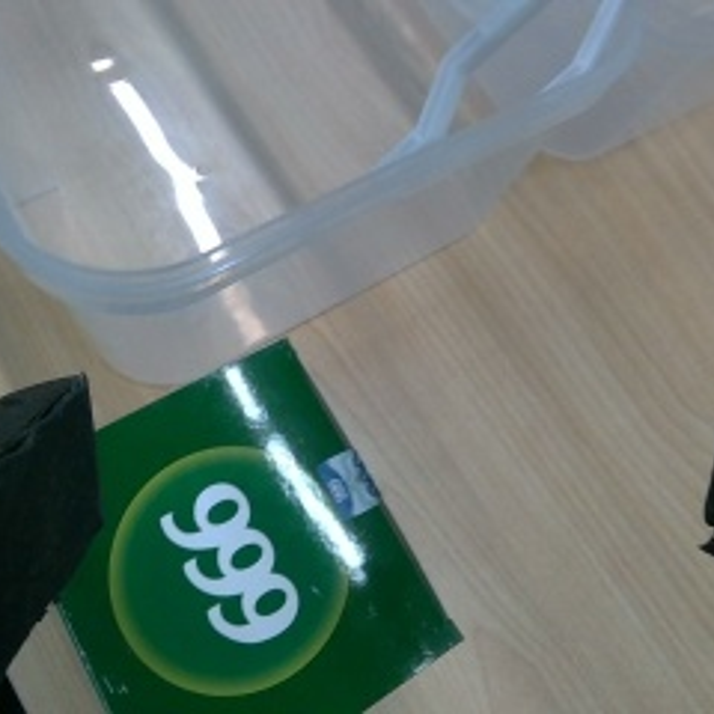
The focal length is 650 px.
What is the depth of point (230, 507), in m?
0.152
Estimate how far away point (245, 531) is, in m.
0.151
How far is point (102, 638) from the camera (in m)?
0.142
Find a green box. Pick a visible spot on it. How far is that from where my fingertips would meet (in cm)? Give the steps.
Where the fingertips would meet: pixel (395, 394), depth ~ 11.2 cm
Green box: pixel (251, 602), depth ~ 14.6 cm
Ahead = object depth - fingertip depth = 14.6 - 11.2 = 3.4 cm
Right of the fingertips ~ -3.0 cm
Down from the fingertips ~ 4.9 cm
Distance = sqrt(ahead**2 + right**2 + down**2) = sqrt(3.4**2 + (-3.0)**2 + 4.9**2) = 6.7 cm
